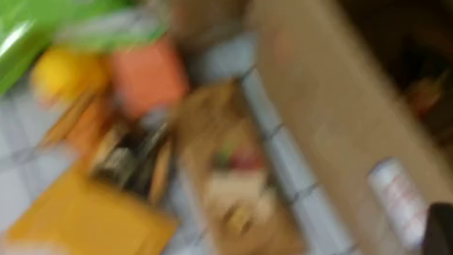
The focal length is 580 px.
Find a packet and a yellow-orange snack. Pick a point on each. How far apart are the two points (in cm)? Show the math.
Packet: at (252, 225), depth ~ 37.2 cm
Yellow-orange snack: at (112, 237), depth ~ 35.2 cm
Offset in the image plane ~ 8.5 cm
Depth offset = 37.2 - 35.2 = 2.0 cm
Total distance = sqrt(offset in the image plane**2 + depth offset**2) = sqrt(8.5**2 + 2.0**2) = 8.7 cm
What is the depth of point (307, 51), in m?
0.260
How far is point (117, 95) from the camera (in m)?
0.395
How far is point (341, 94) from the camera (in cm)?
24.8
